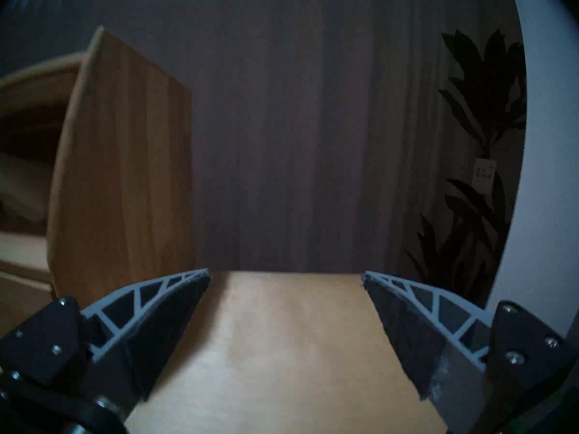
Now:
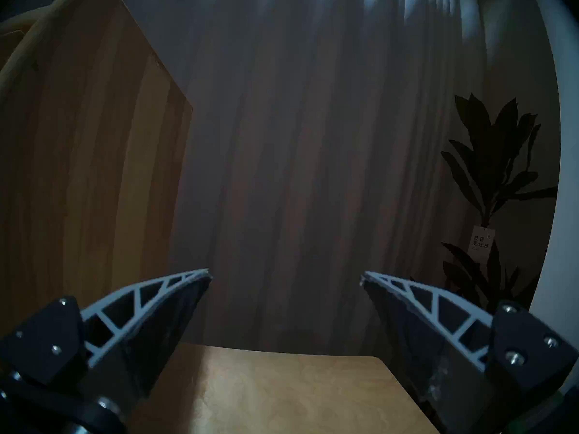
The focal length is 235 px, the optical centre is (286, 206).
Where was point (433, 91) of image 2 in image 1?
[426, 30]
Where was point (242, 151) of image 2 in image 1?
[249, 120]
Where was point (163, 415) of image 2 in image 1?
[198, 314]
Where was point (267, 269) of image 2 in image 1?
[287, 221]
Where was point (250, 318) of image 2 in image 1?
[278, 265]
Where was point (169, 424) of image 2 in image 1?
[201, 319]
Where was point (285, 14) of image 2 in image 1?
out of view
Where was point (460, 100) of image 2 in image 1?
[447, 37]
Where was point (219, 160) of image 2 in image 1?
[230, 131]
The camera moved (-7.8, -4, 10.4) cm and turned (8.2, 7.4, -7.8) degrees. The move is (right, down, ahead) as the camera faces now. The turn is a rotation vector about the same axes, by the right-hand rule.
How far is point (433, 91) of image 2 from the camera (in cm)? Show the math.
Match in image 1: (426, 30)
Lens distortion: too large to triangulate
Depth by eye ≈ 99.8 cm
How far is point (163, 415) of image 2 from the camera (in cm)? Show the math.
Match in image 1: (198, 314)
Lens distortion: too large to triangulate
Depth by eye ≈ 23.2 cm
